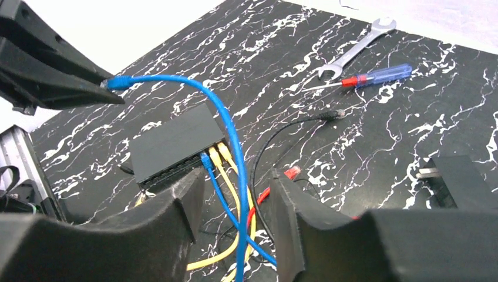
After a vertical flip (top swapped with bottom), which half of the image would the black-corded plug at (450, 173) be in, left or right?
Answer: Right.
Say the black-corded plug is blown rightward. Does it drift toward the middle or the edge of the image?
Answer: The edge.
